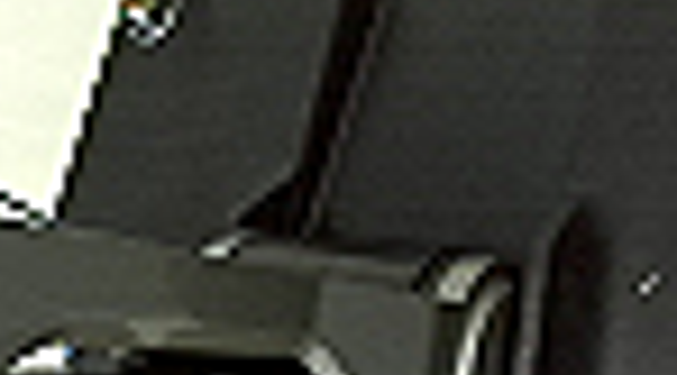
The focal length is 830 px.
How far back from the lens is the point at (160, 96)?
25.8 inches.
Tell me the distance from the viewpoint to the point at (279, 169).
22.3 inches.
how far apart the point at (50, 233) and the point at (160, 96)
16.7 inches.
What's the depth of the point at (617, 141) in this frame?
17.2 inches.
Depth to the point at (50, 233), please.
9.6 inches.
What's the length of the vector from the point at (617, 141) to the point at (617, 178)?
0.8 inches.
